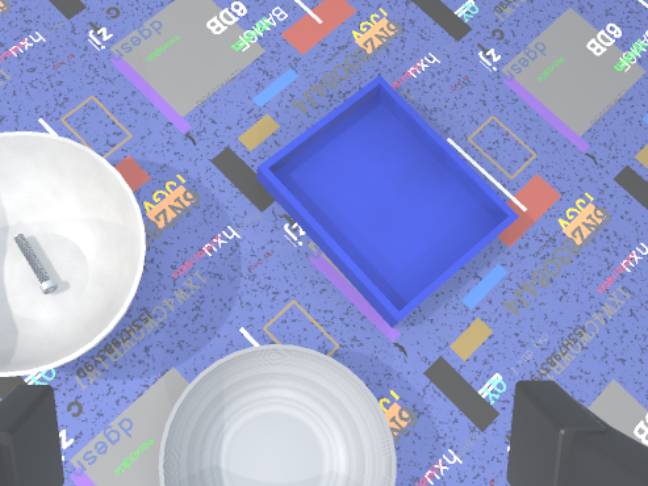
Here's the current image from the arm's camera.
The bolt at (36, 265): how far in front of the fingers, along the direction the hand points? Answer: Close to 329 millimeters.
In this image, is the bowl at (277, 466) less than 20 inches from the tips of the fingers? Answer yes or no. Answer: yes
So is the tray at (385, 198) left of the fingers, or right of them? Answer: That's right.
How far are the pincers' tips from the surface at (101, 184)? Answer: About 359 millimeters from the surface at (101, 184).
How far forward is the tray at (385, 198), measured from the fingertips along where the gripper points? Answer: That'd be 387 millimeters.
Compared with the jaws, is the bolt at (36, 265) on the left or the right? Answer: For the bolt at (36, 265), it's left.
